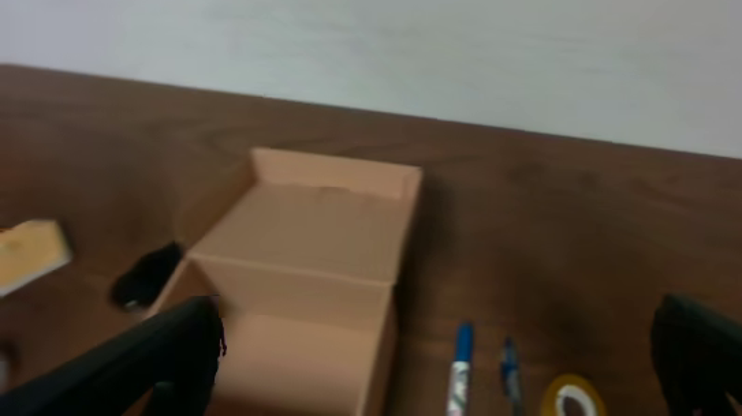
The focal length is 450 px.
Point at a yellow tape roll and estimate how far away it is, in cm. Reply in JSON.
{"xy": [574, 383], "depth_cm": 40.3}
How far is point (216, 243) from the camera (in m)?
0.41
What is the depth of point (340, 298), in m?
0.40
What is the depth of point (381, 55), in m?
0.61
